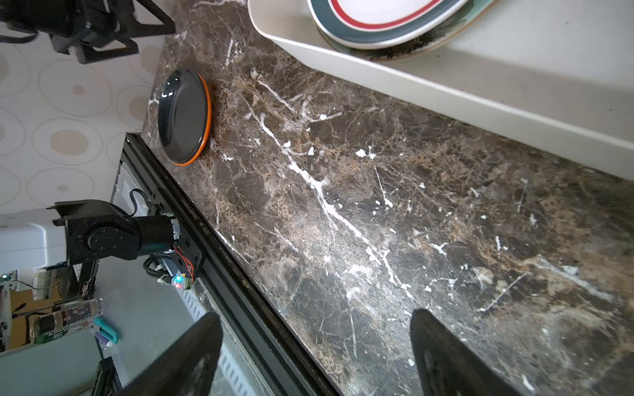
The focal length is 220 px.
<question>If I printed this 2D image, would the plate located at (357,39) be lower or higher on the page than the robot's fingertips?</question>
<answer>higher</answer>
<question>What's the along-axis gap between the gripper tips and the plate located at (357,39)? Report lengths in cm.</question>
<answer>17.3 cm</answer>
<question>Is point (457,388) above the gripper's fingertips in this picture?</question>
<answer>no</answer>
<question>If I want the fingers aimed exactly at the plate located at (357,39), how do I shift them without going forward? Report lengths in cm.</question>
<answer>right: 3.9 cm / up: 11.6 cm</answer>
